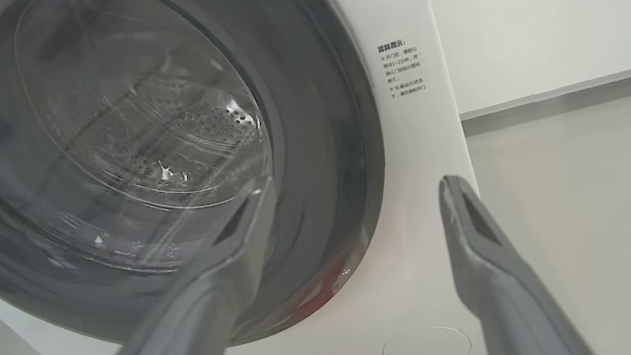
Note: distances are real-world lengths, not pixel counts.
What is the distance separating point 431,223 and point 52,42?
1.299ft

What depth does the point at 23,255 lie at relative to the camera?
1.587 ft

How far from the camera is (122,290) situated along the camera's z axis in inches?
19.40

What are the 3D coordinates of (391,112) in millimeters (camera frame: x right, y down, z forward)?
(68, -58, 366)

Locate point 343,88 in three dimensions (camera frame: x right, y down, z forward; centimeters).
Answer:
(2.3, -7.3, 34.0)

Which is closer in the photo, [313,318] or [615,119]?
[313,318]

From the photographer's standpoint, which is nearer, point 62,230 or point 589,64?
point 62,230

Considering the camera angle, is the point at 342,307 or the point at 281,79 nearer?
the point at 281,79

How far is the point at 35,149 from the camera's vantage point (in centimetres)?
46.6

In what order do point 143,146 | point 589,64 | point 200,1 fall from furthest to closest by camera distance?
point 589,64
point 143,146
point 200,1

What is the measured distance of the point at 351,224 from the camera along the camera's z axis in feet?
1.330

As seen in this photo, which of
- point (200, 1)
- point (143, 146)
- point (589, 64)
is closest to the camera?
point (200, 1)

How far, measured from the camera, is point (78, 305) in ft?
1.629

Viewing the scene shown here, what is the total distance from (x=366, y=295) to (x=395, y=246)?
8.3 cm

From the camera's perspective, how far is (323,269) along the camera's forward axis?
0.438 meters

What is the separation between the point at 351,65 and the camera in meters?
0.328

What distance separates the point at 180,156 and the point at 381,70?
0.243 meters

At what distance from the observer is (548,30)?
871 millimetres

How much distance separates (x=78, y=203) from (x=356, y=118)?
341mm

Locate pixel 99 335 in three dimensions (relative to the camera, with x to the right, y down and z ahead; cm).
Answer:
(-24.6, 18.2, 50.8)

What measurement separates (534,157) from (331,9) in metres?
0.800

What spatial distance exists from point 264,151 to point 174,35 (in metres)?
0.128

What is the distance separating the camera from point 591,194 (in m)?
0.756
